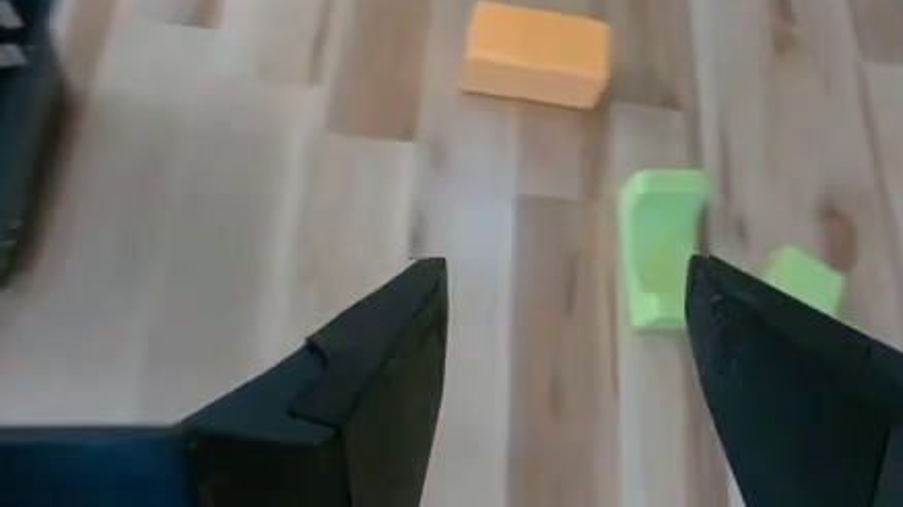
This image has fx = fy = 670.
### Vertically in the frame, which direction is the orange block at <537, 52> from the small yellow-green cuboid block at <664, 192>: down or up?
Up.

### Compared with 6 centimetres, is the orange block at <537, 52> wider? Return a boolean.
False

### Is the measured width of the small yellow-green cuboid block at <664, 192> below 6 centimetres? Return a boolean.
True

